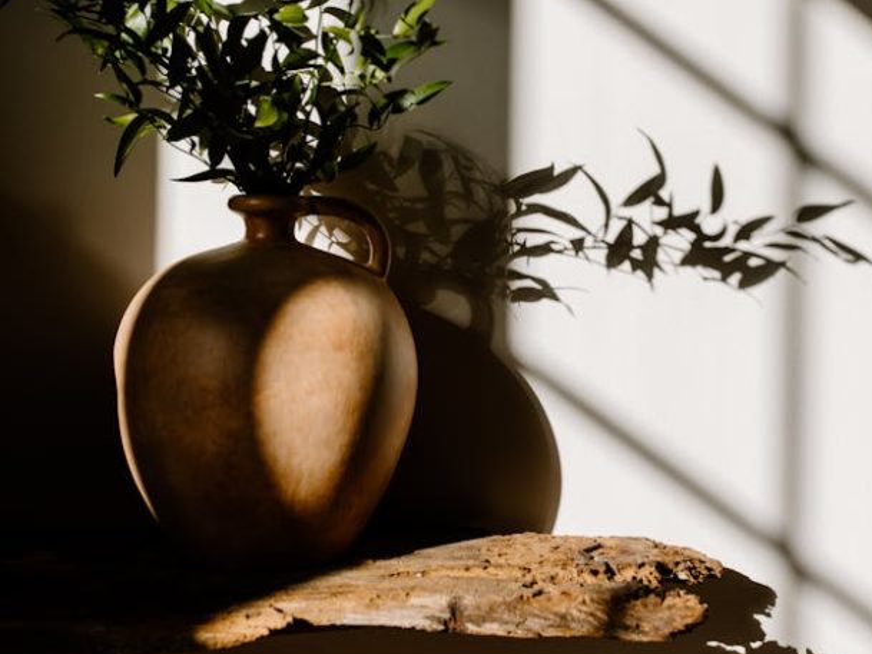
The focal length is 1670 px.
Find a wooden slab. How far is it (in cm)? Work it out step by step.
Pixel: (493, 593)
Opposite edges: (194, 631), (718, 574)
Span in pixels = √((718 - 194)² + (631 - 574)²) = 527 px
Real span ≈ 34.8 cm
Depth = focal length × real span / span in pixels = 1670 × 34.8 / 527 = 110.3 cm
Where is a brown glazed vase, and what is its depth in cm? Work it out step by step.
Pixel: (265, 388)
Opposite edges: (234, 561), (304, 195)
Span in pixels = √((304 - 234)² + (561 - 195)²) = 373 px
Real span ≈ 25.2 cm
Depth = focal length × real span / span in pixels = 1670 × 25.2 / 373 = 112.8 cm
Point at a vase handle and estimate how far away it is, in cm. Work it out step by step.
Pixel: (361, 222)
Opposite edges: (301, 195), (388, 259)
Span in pixels = √((388 - 301)² + (259 - 195)²) = 108 px
Real span ≈ 8.0 cm
Depth = focal length × real span / span in pixels = 1670 × 8.0 / 108 = 123.7 cm
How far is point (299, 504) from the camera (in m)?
1.13
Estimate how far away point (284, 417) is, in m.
1.12
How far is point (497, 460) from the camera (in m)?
1.33
